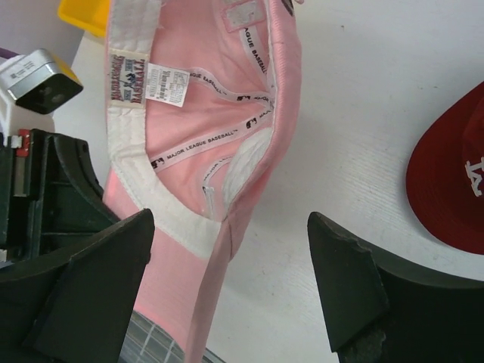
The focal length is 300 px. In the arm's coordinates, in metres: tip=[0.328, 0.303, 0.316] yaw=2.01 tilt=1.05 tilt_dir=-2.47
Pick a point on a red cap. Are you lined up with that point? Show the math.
Red cap: at (446, 165)
Going straight down, the gripper lands at: (229, 218)
Offset right in the picture ≈ 0.145 m
Offset up in the picture ≈ 0.057 m
Picture right, in the arm's axes = (cos(yaw), sin(yaw)) = (cos(2.01), sin(2.01)) = (-0.425, 0.905)
Picture up, in the arm's axes = (-sin(yaw), cos(yaw)) = (-0.905, -0.425)
Move = offset right × picture right + offset up × picture up = 0.145 × (-0.425, 0.905) + 0.057 × (-0.905, -0.425) = (-0.113, 0.107) m
Target = tip + move = (0.328, 0.303) + (-0.113, 0.107) = (0.215, 0.410) m
Length of the move = √((-0.113)² + 0.107²) = 0.156 m
Lined up (within 0.02 m)? 0.156 ≥ 0.02, so no
